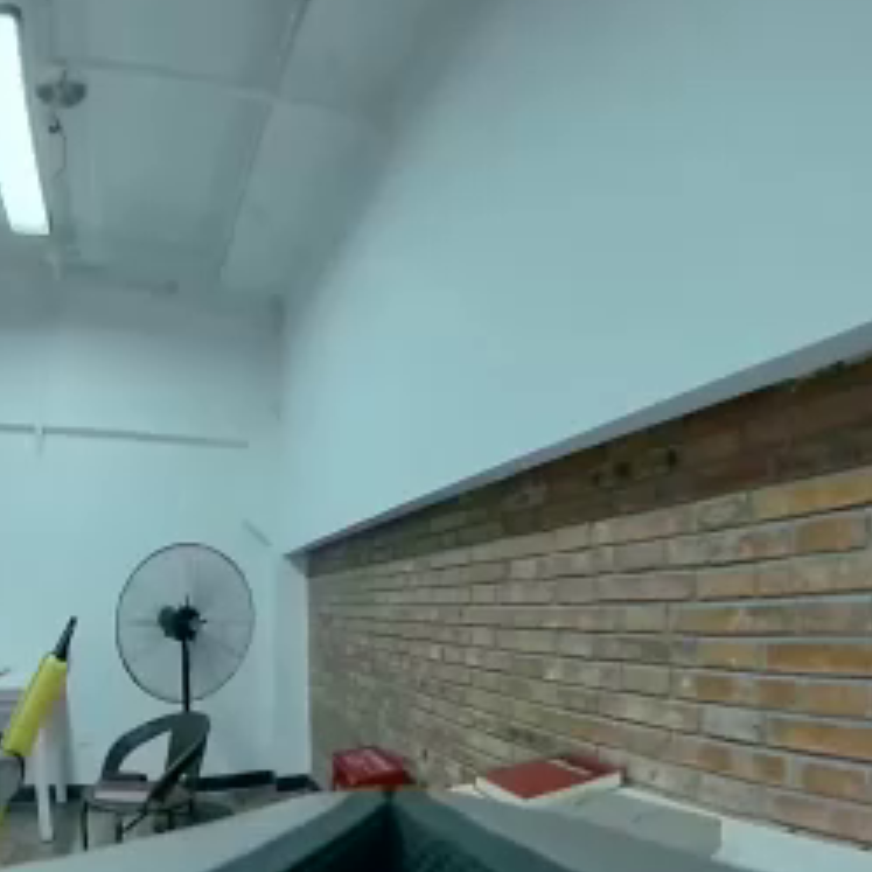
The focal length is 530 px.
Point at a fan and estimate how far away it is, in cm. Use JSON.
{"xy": [187, 600], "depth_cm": 237.1}
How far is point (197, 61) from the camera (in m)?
1.559
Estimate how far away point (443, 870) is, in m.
0.089
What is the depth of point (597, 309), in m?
0.881
